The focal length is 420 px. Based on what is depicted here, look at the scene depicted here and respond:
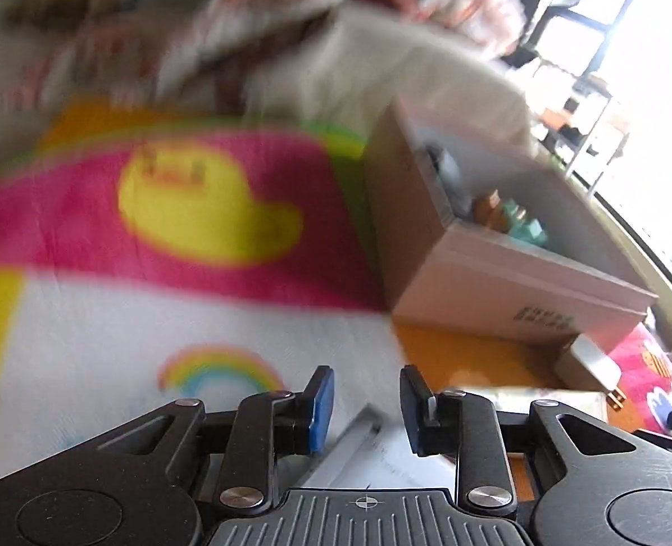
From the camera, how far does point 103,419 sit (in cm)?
13.1

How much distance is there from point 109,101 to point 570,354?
1.395ft

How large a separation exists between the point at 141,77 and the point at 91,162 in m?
0.181

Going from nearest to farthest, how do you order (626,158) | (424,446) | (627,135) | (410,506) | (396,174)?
(410,506) → (424,446) → (396,174) → (627,135) → (626,158)

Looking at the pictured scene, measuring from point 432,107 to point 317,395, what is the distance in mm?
379

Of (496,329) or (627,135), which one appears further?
(627,135)

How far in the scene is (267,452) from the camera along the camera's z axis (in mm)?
74

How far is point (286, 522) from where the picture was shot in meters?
0.056

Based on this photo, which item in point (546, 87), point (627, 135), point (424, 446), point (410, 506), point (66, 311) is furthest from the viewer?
point (546, 87)

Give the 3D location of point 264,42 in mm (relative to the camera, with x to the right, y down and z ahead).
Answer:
(-75, -232, 375)

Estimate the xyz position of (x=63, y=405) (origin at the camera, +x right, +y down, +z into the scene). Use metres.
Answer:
(-0.102, 0.049, 0.127)

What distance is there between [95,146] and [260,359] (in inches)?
7.77

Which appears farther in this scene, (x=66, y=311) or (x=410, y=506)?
(x=66, y=311)

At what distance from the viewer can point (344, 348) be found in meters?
0.207

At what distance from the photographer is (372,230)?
0.293 metres

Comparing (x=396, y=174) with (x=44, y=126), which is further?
(x=44, y=126)

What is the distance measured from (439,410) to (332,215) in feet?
0.671

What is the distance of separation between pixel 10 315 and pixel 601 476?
20.5cm

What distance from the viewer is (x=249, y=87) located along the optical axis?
0.336 m

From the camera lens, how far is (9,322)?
138 mm

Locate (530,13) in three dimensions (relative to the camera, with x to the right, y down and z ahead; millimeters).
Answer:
(474, -654, 822)

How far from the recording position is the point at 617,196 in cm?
202.3

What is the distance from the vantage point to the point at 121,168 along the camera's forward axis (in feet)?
0.790
